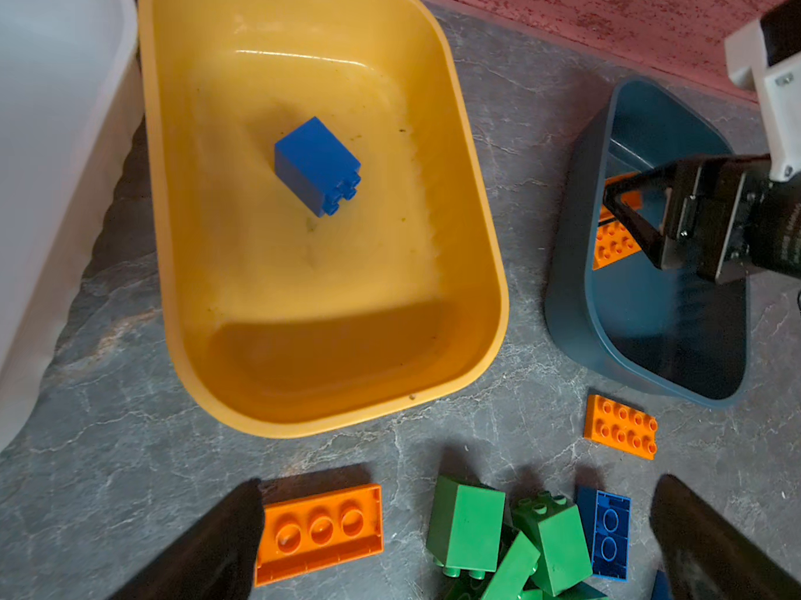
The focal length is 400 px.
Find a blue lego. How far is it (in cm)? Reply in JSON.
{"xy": [316, 165], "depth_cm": 23.1}
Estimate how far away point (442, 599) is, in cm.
23.6
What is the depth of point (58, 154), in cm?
20.7
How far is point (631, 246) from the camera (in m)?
0.354
